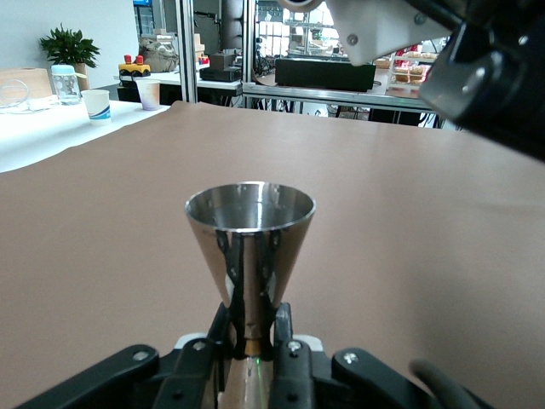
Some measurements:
Input: distance from camera to the spot at pixel (382, 186)?
(A) 59.5cm (B) 31.5cm
Output: A
Input: distance from camera to the spot at pixel (180, 226)?
(A) 13.8cm (B) 24.6cm (C) 44.1cm
Output: C
Input: distance from camera to the spot at pixel (408, 179)?
(A) 108.8cm (B) 323.6cm (C) 187.7cm (D) 63.1cm
Output: D
